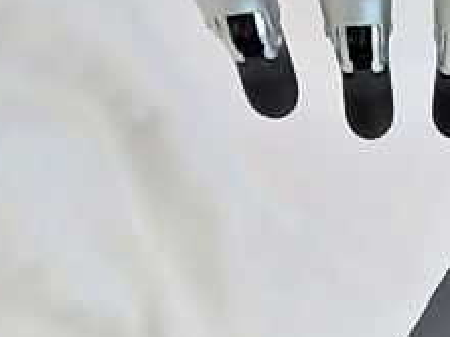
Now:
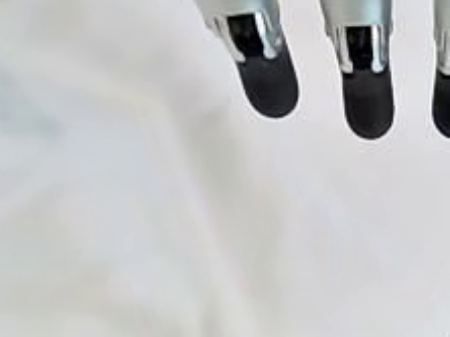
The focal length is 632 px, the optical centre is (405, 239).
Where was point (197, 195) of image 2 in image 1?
[138, 197]
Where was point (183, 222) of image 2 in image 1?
[124, 222]
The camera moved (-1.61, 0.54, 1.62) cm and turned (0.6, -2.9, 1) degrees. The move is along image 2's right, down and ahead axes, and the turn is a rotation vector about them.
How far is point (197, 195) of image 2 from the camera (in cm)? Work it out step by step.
Match in image 1: (138, 197)
Lens distortion: small
With the camera's turn undone = (138, 197) rotated by (-0.6, 2.9, -1) degrees = (174, 209)
Parallax in x = 174 - 197 = -23 px
Pixels from centre = 174 - 405 = -231 px
Depth = (focal length * move right - pixels from centre * move ahead) / parallax = (632 * (-1.61) - (-231) * 1.62) / (-23) = (-1017.52 - (-374.22)) / (-23) = -643.3 / (-23) = 28.0 cm
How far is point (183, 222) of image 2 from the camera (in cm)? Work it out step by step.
Match in image 1: (124, 222)
Lens distortion: small
With the camera's turn undone = (124, 222) rotated by (-0.6, 2.9, -1) degrees = (161, 233)
Parallax in x = 161 - 183 = -22 px
Pixels from centre = 161 - 405 = -244 px
Depth = (focal length * move right - pixels from centre * move ahead) / parallax = (632 * (-1.61) - (-244) * 1.62) / (-22) = (-1017.52 - (-395.28)) / (-22) = -622.24 / (-22) = 28.3 cm
